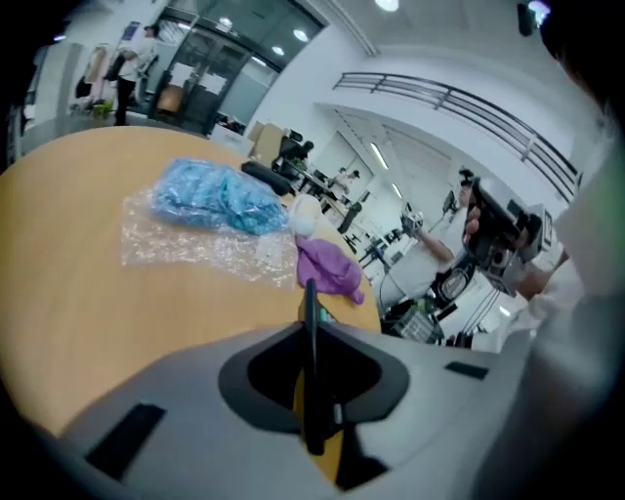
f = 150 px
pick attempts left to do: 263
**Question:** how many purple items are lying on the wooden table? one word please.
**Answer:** one

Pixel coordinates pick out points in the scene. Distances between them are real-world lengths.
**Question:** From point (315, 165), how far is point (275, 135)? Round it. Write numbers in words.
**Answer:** One hundred sixty-three centimetres.

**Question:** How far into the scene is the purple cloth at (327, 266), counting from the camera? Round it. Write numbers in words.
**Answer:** Twenty-seven centimetres.

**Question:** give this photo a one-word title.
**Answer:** workshop

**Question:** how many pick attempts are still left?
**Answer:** there are 263 pick attempts left.

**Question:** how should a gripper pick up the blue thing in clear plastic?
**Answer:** pinch it gently through the middle of the bundle, since the plastic wrap looks loose and slippery.

